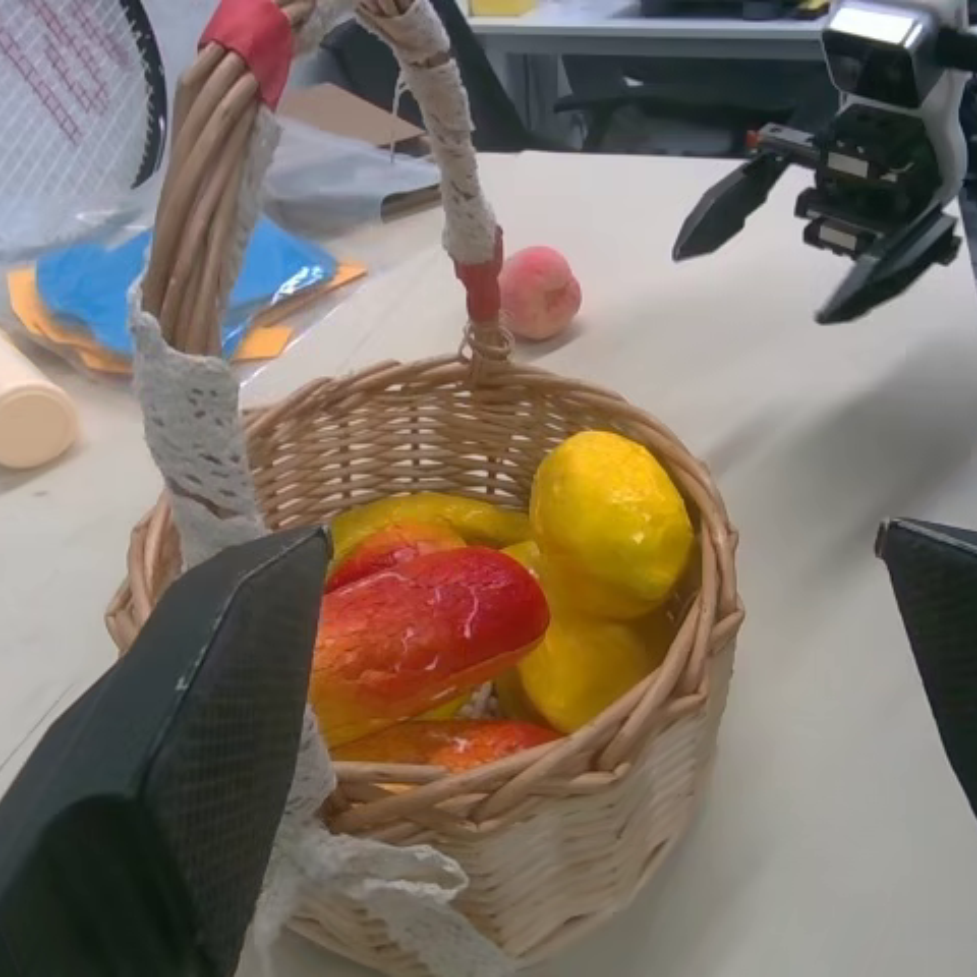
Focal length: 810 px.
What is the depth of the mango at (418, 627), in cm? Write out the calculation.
Real size ≈ 4.4 cm
Edge pixels: (394, 565), (447, 700)
Size in pixels = √((447 - 394)² + (700 - 565)²) = 145 px
Depth = focal length · real size / size in pixels = 810 · 4.4 / 145 = 24.6 cm
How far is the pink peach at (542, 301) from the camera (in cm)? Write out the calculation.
Real size ≈ 5.7 cm
Edge pixels: (529, 249), (551, 336)
Size in pixels = √((551 - 529)² + (336 - 249)²) = 90 px
Depth = focal length · real size / size in pixels = 810 · 5.7 / 90 = 51.3 cm
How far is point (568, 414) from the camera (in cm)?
32.0
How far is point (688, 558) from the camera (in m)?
0.269
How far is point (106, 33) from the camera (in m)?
0.653
